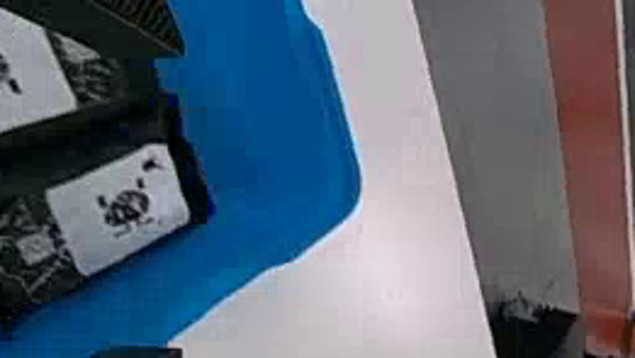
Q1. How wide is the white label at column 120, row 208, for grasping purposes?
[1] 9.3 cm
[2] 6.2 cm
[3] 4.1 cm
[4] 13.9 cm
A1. 2

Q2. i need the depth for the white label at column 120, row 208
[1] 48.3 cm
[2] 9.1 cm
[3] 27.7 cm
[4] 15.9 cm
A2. 3

